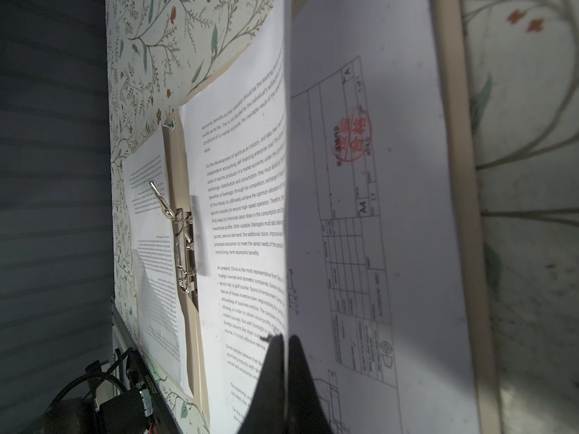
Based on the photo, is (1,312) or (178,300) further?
(1,312)

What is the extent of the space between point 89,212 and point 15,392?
0.380m

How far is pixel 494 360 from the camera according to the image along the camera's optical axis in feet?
0.298

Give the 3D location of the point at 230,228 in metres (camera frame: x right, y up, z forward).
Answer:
(-0.048, -0.008, 0.196)

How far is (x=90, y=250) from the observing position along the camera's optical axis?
0.558 metres

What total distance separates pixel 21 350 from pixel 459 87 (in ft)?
2.659

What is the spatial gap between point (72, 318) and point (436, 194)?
759 millimetres

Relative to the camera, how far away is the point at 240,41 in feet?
0.590

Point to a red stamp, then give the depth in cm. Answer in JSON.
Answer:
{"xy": [353, 135], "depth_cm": 11.9}

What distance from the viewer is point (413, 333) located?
107 millimetres

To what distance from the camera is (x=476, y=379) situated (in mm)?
93

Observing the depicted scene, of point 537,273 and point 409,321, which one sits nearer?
point 537,273

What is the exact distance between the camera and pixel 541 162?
0.258ft

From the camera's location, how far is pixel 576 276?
0.248 ft

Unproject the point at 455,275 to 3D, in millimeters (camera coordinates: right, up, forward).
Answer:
(63, -21, 95)

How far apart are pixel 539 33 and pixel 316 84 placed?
0.086 meters

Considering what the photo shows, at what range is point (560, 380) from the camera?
8.0 centimetres

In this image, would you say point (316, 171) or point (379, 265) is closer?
point (379, 265)
